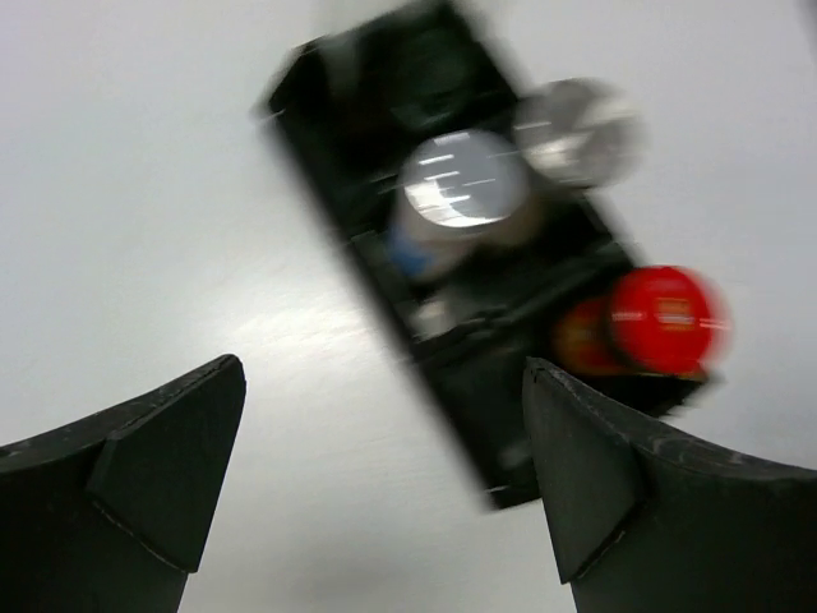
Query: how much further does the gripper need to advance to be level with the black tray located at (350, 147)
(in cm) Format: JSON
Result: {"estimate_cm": 27}
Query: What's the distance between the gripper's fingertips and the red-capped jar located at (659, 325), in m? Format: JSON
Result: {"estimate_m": 0.18}
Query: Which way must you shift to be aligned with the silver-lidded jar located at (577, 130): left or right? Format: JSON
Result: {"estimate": "right"}
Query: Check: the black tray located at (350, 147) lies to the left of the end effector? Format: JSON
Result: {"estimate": true}
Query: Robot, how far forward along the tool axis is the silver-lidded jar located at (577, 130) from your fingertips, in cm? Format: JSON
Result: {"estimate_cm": 19}
